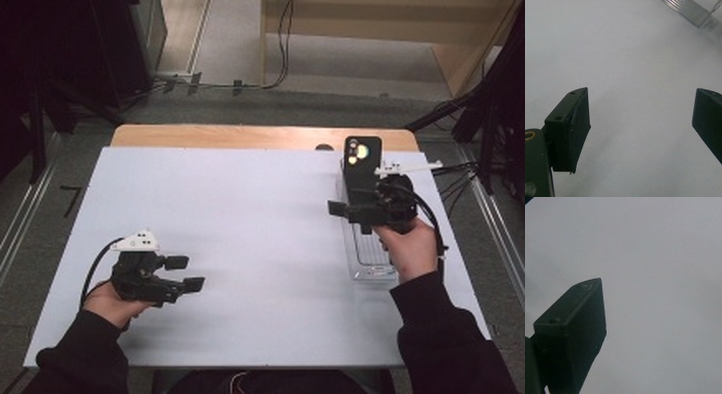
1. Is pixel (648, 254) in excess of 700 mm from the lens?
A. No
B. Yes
A
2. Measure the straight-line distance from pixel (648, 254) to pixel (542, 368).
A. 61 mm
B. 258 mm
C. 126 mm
B
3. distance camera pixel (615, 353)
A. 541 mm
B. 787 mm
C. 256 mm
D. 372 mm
C
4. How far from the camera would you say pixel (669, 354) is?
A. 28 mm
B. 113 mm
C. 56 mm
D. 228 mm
D
